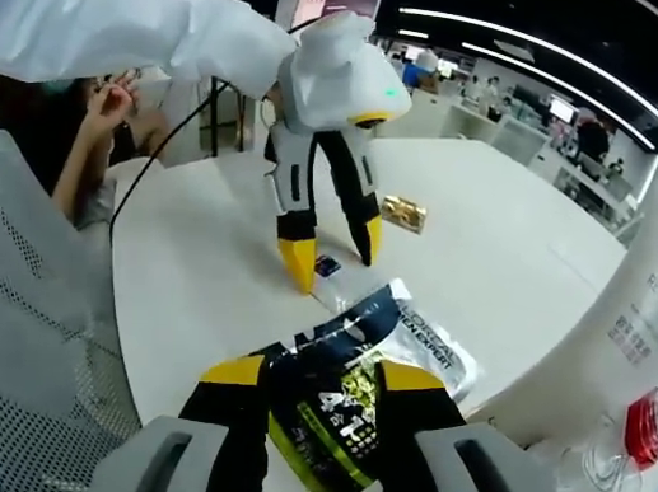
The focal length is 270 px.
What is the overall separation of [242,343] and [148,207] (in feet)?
0.719

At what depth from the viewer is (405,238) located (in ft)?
1.002

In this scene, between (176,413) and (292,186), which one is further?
(292,186)

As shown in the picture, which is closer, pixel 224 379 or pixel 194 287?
pixel 224 379

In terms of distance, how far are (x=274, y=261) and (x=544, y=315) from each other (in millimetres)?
316

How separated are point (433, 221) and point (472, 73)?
5.418 meters

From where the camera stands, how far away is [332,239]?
28.2cm

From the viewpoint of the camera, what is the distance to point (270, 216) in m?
0.295

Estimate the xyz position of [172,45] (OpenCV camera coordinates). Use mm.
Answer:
(-128, -163, 145)

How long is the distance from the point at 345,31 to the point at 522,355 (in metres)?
0.298

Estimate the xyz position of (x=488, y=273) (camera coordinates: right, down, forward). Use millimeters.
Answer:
(190, 35, 281)

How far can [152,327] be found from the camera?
0.549 ft

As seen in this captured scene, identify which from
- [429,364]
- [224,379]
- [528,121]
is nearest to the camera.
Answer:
[224,379]

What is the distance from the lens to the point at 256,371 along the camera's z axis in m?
0.093

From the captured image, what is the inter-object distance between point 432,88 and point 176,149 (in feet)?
8.161

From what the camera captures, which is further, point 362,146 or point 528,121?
point 528,121

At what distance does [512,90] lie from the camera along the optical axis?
3.426 metres

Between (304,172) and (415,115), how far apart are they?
2.725 m

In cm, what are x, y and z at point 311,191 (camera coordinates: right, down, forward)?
(-1.3, -4.1, 19.9)

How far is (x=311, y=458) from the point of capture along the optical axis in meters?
0.122

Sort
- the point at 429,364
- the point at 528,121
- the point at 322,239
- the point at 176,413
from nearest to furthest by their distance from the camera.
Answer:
1. the point at 176,413
2. the point at 429,364
3. the point at 322,239
4. the point at 528,121

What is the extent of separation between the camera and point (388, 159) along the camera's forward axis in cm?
49.5

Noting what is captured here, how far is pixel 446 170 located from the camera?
0.515 m
